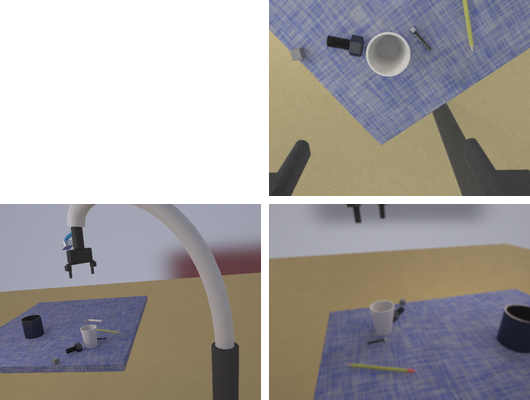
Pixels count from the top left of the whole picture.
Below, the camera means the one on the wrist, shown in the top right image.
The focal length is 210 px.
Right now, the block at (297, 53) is 12.4 in from the gripper tips.
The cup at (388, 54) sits 11.2 in from the gripper's fingertips.
